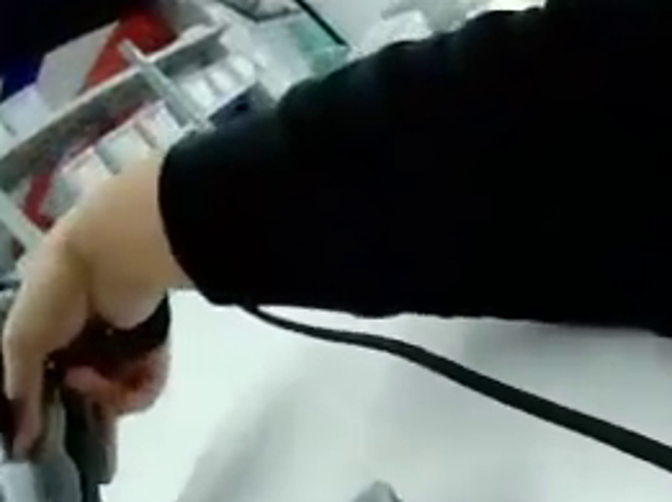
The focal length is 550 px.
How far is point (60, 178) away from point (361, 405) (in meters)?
2.902

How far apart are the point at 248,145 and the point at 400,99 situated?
0.063m

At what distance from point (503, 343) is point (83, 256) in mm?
198

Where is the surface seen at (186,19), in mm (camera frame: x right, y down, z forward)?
(-1387, -2149, 4593)

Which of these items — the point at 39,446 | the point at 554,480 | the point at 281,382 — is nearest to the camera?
the point at 554,480

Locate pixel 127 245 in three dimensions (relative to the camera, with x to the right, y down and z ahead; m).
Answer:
(-0.094, -0.005, 0.236)

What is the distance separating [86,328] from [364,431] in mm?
159

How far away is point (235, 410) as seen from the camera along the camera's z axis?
382mm

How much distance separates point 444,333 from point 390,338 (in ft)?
0.136

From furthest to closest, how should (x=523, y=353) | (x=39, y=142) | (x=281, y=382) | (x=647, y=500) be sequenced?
(x=39, y=142)
(x=281, y=382)
(x=523, y=353)
(x=647, y=500)

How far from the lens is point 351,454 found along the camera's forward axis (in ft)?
0.771

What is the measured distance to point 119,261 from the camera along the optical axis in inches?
9.50

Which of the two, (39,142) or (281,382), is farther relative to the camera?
(39,142)

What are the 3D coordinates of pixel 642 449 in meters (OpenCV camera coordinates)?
(0.085, 0.053, 0.127)

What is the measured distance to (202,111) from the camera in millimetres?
3618

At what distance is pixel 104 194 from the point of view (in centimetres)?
24.2

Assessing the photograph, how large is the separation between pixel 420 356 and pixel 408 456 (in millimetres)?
60

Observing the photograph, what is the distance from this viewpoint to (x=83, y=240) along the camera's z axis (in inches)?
9.67

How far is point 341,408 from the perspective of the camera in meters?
0.274

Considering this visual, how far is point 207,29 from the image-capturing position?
4218mm

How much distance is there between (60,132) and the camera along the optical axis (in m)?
2.994

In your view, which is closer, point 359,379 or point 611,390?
point 611,390
